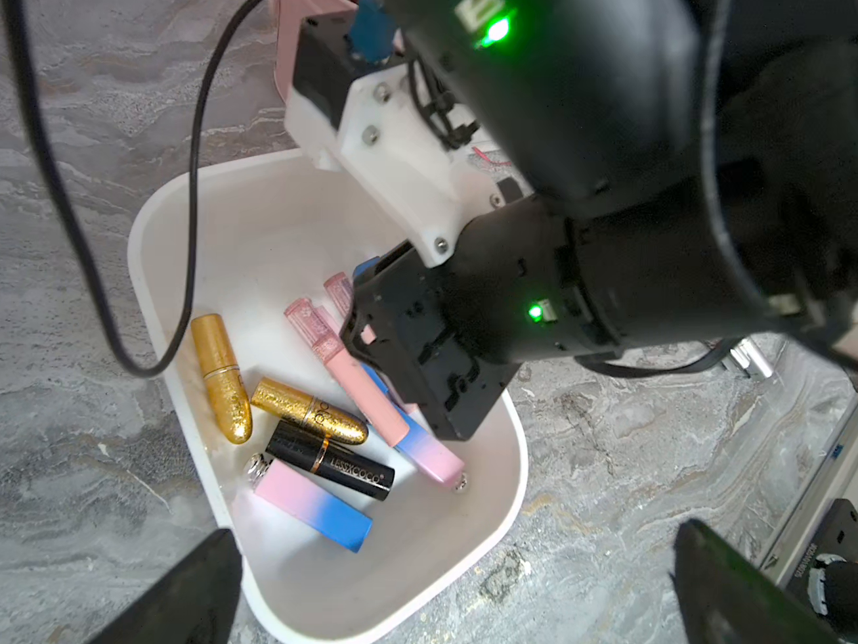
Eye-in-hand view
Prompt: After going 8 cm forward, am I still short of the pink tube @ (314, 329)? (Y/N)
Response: Y.

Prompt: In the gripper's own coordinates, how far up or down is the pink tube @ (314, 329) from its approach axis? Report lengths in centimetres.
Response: Move the gripper 6.3 cm down.

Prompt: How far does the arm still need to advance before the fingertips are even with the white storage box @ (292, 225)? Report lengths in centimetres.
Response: I'd say 24.1 cm.

